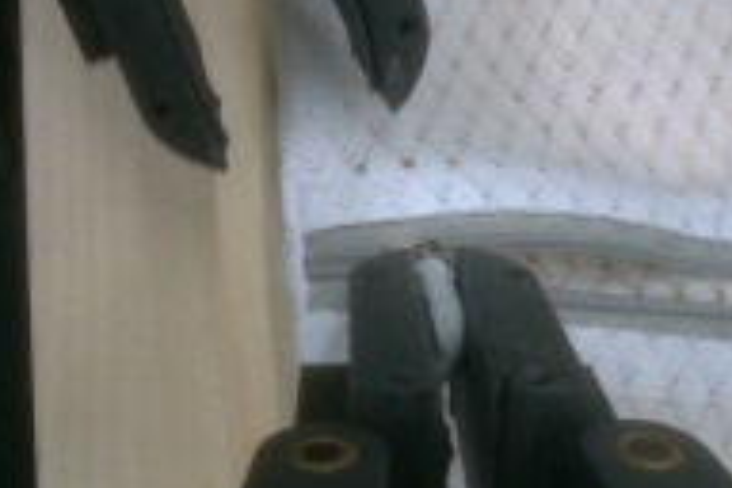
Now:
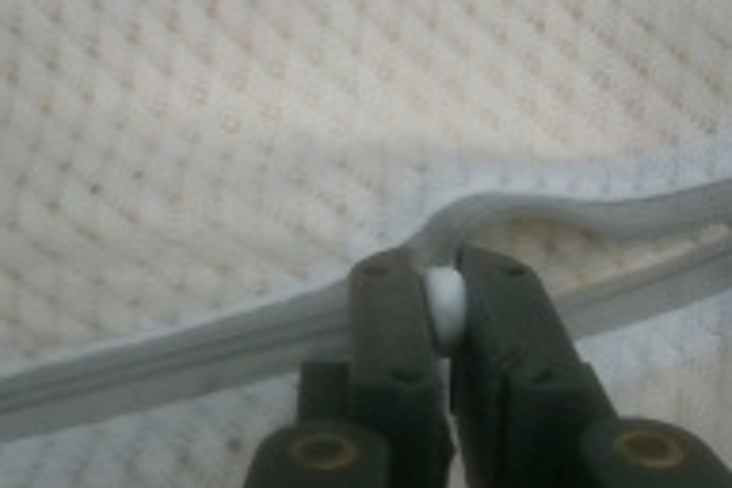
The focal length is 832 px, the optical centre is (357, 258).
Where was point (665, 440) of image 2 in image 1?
on the gripper
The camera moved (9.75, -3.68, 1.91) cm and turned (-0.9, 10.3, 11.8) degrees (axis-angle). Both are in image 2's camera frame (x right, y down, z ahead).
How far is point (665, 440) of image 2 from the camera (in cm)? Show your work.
Match in image 1: it moves with the camera, so can't triangulate
Depth by eye ≈ 6.9 cm
